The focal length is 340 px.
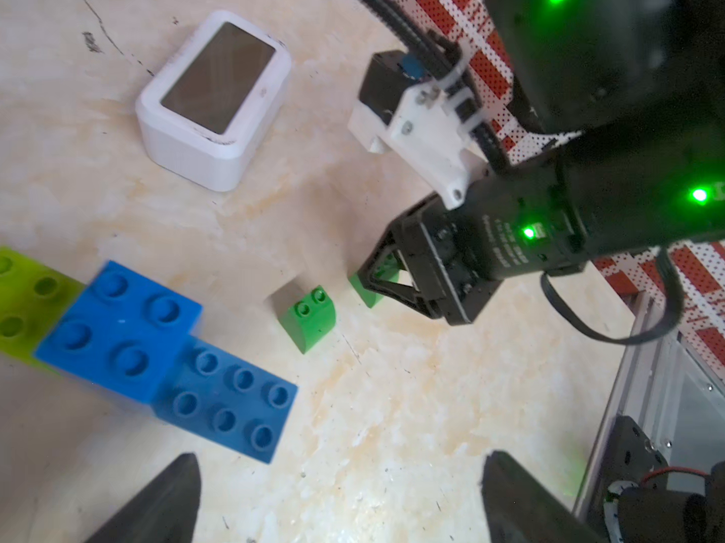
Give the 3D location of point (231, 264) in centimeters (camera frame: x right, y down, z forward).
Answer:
(-10.1, -0.5, 25.5)

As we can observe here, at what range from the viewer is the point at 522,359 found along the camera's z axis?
0.356 metres

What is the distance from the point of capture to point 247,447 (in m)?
0.131

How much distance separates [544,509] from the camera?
0.075 meters

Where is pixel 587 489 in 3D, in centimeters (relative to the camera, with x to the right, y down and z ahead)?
(20.7, 19.0, 32.7)

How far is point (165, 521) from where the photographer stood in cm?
7.3

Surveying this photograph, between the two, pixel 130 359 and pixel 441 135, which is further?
pixel 441 135

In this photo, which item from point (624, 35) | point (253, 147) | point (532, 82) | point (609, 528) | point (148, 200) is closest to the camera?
point (624, 35)

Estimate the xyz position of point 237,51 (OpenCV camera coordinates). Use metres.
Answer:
(-0.102, -0.166, 0.273)

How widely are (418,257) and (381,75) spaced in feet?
0.322

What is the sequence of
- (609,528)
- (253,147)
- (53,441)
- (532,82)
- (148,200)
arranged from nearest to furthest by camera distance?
(532,82)
(53,441)
(148,200)
(253,147)
(609,528)

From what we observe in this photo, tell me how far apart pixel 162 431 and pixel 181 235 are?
0.126m

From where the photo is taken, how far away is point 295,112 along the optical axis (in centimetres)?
34.0

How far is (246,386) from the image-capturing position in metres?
0.139

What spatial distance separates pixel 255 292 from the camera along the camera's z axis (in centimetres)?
25.5

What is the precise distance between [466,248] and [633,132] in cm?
8.2

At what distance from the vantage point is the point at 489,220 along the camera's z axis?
0.599 feet

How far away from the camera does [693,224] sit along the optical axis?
0.439ft

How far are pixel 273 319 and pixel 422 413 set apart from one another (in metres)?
0.142

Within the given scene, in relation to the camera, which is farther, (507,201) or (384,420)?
(384,420)

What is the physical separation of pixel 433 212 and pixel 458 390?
0.180 metres

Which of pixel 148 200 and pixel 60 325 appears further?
pixel 148 200

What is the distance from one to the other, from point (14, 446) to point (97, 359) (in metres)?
0.148
